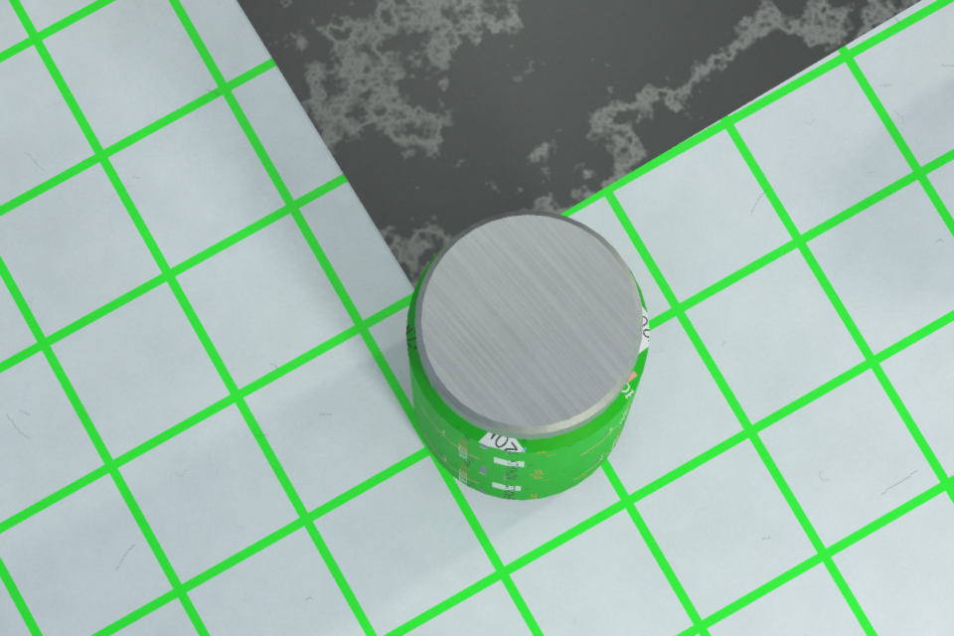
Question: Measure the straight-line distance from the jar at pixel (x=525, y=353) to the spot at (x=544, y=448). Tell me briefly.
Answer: About 0.033 m.

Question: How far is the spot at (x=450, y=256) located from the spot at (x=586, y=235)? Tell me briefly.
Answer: I'd say 0.042 m.

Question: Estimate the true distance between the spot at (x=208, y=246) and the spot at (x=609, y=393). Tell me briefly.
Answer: approx 0.208 m

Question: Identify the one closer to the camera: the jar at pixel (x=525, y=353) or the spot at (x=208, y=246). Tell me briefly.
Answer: The closer one is the jar at pixel (x=525, y=353).

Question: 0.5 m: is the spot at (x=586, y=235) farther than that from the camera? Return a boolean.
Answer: True

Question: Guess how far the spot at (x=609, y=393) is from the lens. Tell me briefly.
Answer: The spot at (x=609, y=393) sits about 0.857 m away.

